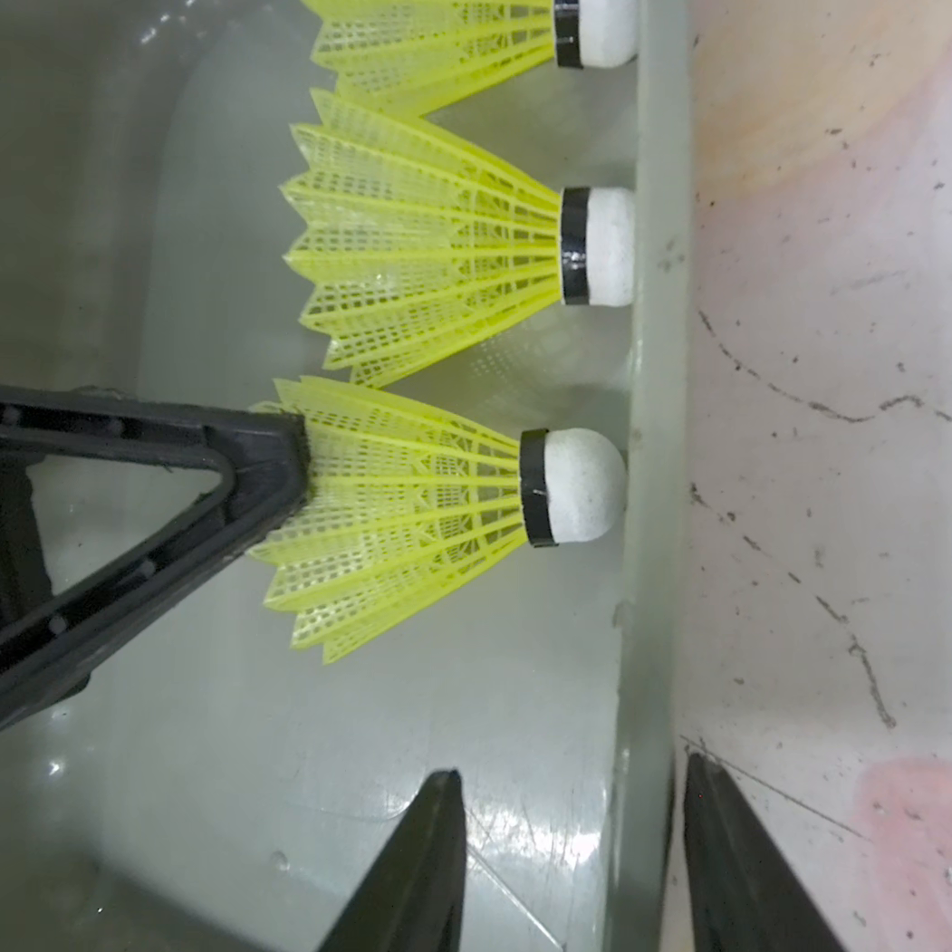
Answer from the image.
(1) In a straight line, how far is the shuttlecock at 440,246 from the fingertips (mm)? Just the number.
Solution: 109
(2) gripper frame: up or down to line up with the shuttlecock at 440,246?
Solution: up
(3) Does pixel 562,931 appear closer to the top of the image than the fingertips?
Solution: no
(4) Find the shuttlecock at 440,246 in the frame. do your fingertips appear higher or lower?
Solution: lower
